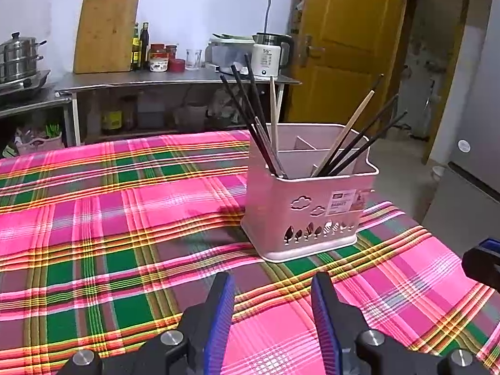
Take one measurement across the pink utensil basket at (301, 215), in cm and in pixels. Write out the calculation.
Actual size ≈ 17.9 cm
Edge pixels: (303, 256), (317, 124)
Size in the image = √((317 − 303)² + (256 − 124)²) = 133 px
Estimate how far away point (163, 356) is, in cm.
6.9
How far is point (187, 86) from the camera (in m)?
1.553
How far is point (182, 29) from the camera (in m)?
1.440
